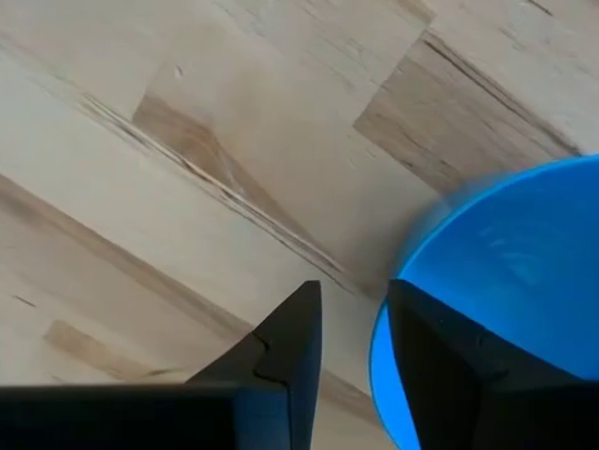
If you measured from the camera, would the spot at pixel 486,158 or the spot at pixel 142,339 be closer? The spot at pixel 486,158
How far back from the lens is the spot at pixel 287,241? 157 mm
Give me the range from the camera to the spot at pixel 295,154. 146 mm
So how far away from us is the spot at pixel 267,133 in this picture? 144 mm
Please verify whether the lens is less than 200 mm from the spot at pixel 559,105. True or false? True
